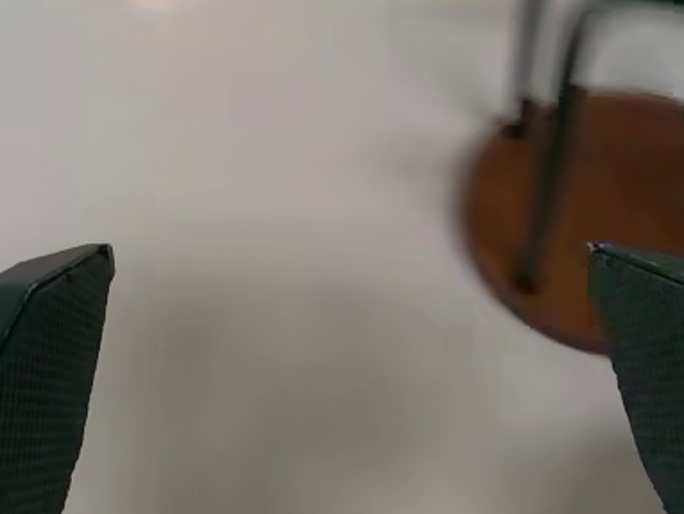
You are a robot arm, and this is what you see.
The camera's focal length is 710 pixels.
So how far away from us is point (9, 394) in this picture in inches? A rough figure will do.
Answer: About 3 inches.
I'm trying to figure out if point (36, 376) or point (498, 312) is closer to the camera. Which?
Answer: The nearer one is point (36, 376).
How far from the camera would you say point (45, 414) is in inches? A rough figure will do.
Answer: Roughly 3 inches from the viewpoint.
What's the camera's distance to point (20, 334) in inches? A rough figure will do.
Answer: 3 inches, roughly.
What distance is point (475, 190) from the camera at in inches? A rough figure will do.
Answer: The depth is 10 inches.
